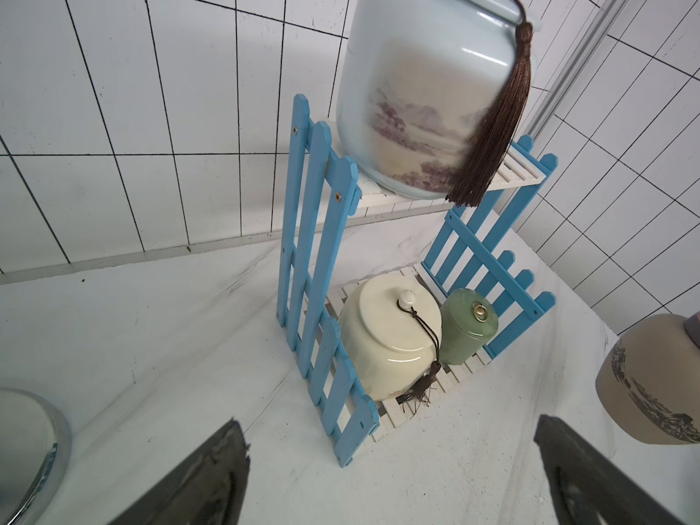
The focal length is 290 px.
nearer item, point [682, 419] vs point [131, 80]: Point [682, 419].
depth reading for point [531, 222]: 30 inches.
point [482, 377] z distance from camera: 18 inches.
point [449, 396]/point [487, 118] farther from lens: Point [449, 396].
